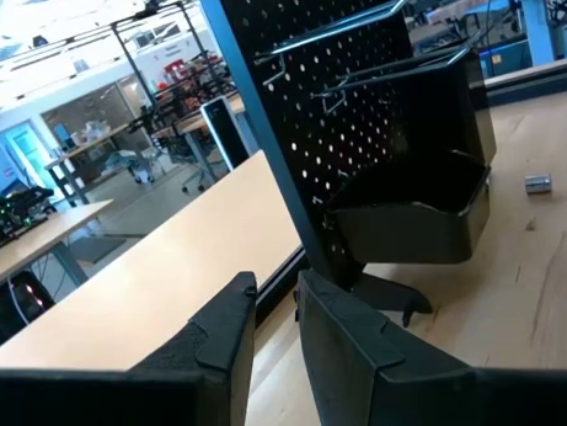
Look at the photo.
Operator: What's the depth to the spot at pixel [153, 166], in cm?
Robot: ~476 cm.
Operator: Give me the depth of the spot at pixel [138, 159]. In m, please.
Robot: ~4.71 m.
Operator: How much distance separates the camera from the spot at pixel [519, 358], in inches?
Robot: ~11 in.
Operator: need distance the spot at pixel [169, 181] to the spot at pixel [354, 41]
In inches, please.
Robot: ~180 in.
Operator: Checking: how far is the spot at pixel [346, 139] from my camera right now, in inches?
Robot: ~15 in.
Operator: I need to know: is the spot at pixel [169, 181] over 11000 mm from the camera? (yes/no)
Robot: No.
